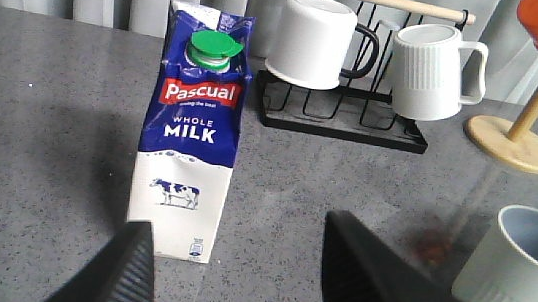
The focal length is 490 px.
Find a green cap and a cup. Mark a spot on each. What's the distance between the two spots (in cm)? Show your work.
Green cap: at (210, 49), depth ≈ 32.3 cm
Cup: at (426, 72), depth ≈ 57.5 cm
Difference in the image plane ≈ 23.1 cm
Depth difference = 57.5 − 32.3 = 25.2 cm
Straight-line distance = √(difference in the image plane² + depth difference²) = √(23.1² + 25.2²) = 34.2 cm
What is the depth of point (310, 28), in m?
0.543
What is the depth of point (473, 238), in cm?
53.7
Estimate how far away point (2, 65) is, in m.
0.598
